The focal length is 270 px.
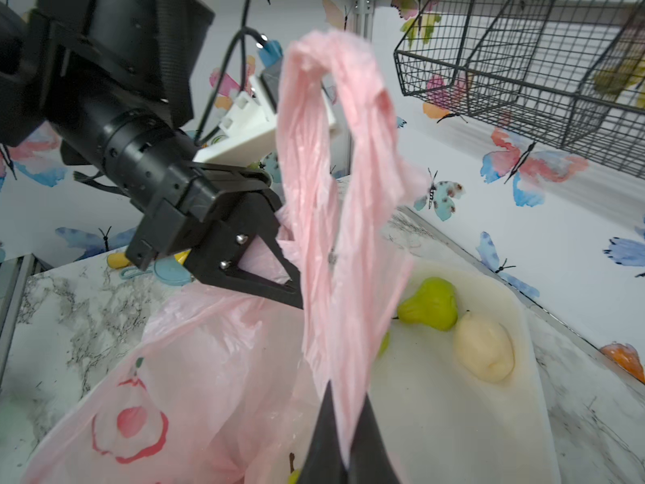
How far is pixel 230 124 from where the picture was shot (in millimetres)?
163

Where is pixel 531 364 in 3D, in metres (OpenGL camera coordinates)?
(0.241, -0.132, -0.299)

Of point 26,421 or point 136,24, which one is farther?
point 26,421

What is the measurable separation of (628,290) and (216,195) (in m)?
0.527

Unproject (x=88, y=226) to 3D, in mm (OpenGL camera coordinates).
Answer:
(-461, 29, -564)

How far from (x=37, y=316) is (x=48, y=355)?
3.37 inches

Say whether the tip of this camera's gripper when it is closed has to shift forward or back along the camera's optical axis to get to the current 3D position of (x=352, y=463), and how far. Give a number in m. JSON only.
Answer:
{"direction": "back", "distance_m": 0.034}

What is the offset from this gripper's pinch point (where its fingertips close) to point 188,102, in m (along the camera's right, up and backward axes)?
(-0.085, 0.126, -0.068)

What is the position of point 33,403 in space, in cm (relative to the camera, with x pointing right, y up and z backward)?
(-35.2, -18.4, -35.3)

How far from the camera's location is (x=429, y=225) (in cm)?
61.2

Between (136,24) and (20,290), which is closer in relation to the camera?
(136,24)

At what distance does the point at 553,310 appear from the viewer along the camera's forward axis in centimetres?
43.9

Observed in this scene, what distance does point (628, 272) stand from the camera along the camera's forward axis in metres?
0.344

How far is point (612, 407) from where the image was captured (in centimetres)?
32.6

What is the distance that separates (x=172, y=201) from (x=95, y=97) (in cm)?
8.2

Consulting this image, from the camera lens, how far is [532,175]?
412 mm

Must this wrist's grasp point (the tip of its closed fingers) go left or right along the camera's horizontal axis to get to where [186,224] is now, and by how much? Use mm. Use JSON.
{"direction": "left", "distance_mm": 74}

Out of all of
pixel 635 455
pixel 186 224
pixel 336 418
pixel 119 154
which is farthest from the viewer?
pixel 635 455

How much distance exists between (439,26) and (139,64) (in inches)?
20.01

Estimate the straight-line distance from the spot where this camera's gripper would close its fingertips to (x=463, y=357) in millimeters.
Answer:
313

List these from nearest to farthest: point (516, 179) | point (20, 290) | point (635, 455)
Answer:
point (635, 455) < point (516, 179) < point (20, 290)

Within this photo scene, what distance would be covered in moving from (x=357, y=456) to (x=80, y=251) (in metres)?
0.718

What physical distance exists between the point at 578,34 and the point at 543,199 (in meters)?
0.202

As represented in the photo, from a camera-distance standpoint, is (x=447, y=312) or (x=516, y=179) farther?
(x=516, y=179)

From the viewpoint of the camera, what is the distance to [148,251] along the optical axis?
0.147 metres

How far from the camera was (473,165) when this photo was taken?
0.492 m

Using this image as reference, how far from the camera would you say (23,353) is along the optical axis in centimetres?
39.9
